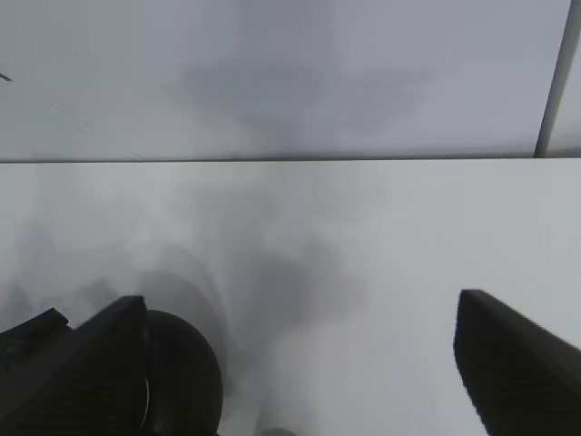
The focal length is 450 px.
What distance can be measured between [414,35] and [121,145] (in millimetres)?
320

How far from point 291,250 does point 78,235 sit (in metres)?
0.25

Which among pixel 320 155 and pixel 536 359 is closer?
pixel 536 359

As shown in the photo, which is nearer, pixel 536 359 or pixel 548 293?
pixel 536 359

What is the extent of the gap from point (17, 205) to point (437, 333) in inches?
22.62

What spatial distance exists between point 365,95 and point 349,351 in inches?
8.27

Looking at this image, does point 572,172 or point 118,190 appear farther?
point 118,190

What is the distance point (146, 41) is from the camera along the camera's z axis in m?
0.34

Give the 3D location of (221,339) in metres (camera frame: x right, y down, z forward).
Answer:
(-0.062, 0.123, 0.411)

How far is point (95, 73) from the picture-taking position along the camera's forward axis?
37.8cm

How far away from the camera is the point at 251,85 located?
1.224ft

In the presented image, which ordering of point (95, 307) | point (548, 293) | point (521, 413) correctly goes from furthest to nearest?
point (95, 307) > point (548, 293) > point (521, 413)

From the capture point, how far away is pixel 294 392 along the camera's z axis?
37.7 centimetres

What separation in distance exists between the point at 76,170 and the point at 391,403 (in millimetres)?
423

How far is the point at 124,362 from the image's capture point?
0.287 ft

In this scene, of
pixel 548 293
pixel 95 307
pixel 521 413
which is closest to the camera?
pixel 521 413

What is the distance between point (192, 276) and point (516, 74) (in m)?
0.33

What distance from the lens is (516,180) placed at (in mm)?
379

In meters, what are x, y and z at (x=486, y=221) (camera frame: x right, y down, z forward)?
(0.160, 0.015, 0.374)

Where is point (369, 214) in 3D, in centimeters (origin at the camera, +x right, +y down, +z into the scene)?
(7.0, 1.1, 40.8)

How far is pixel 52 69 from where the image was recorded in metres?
0.38

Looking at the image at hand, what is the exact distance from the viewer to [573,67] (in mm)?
316

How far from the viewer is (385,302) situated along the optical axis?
37.8 cm
